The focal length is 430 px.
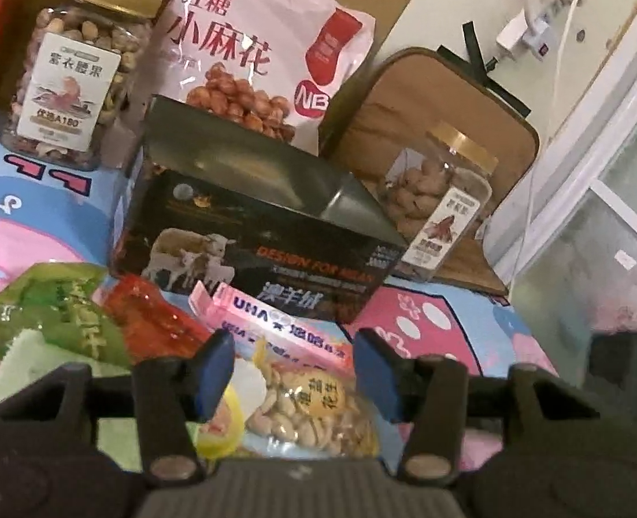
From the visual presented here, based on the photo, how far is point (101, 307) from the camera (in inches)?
8.62

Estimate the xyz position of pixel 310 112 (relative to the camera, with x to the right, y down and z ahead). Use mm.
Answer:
(-7, -138, 393)

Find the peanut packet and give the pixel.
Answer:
[312,410]

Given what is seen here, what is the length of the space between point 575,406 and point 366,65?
48.1cm

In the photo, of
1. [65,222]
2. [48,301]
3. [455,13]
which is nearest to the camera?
[48,301]

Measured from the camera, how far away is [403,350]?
14.54 inches

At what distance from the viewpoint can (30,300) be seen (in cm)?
18.0

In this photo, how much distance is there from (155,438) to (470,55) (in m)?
0.59

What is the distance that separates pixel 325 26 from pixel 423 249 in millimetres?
260

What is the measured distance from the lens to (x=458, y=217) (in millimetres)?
454

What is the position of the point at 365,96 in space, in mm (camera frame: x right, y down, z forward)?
(59, -199, 502)

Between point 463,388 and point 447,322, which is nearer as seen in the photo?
point 463,388

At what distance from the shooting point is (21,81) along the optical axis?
24.8cm

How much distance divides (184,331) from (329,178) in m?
0.20

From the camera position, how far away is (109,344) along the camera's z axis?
0.644 ft

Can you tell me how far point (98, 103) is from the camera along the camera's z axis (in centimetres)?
28.3

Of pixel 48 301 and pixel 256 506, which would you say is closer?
pixel 256 506

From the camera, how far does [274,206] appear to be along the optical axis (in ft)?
0.83
